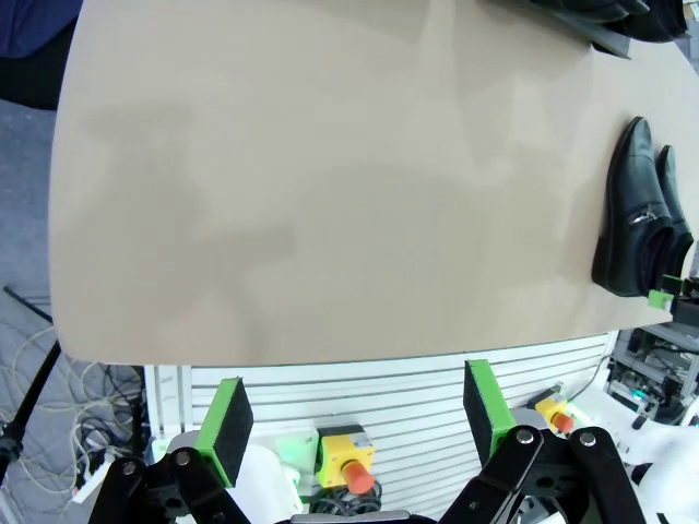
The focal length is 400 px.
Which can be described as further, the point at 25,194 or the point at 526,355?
the point at 25,194

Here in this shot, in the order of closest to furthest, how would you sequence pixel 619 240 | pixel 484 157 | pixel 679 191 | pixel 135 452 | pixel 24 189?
pixel 484 157 → pixel 619 240 → pixel 679 191 → pixel 24 189 → pixel 135 452

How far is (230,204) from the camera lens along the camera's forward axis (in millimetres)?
294

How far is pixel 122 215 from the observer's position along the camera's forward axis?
261 millimetres

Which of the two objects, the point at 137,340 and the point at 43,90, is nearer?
the point at 137,340

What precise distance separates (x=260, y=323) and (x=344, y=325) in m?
0.080

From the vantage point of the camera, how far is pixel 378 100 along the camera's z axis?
316 millimetres

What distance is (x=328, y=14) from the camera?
27.6 centimetres

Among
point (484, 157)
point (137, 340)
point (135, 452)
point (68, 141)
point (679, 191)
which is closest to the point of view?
point (68, 141)

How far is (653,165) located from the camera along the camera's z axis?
18.09 inches

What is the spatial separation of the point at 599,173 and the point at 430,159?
294mm

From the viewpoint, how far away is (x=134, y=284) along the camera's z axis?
279mm

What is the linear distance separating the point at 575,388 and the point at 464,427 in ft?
1.179

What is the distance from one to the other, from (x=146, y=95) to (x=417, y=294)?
303 millimetres

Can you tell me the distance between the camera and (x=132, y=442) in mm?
1196

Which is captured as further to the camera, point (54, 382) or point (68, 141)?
point (54, 382)

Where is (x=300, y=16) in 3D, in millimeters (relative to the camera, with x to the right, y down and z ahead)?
(-41, -201, 269)

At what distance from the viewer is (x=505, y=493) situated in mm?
76

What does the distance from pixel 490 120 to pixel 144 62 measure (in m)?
0.323

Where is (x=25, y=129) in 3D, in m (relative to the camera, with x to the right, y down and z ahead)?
(-0.981, -0.419, 0.836)

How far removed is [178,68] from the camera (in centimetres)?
24.6

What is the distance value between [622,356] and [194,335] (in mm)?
2743

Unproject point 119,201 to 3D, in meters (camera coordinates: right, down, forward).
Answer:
(-0.174, -0.051, 0.258)
